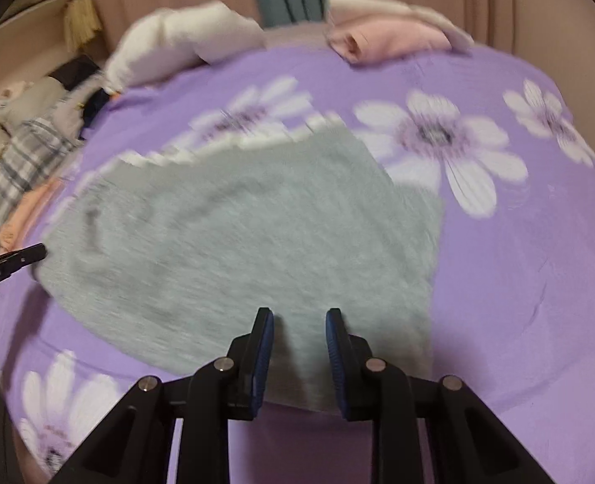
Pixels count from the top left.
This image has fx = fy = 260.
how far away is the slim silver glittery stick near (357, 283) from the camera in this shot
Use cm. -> There isn't a slim silver glittery stick in this view.
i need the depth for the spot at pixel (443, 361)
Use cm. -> 11.6 centimetres
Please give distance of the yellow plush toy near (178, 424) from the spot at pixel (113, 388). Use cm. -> This image doesn't seem to have a yellow plush toy in it.
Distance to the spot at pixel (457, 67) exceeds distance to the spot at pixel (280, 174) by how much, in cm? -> 11.5 centimetres
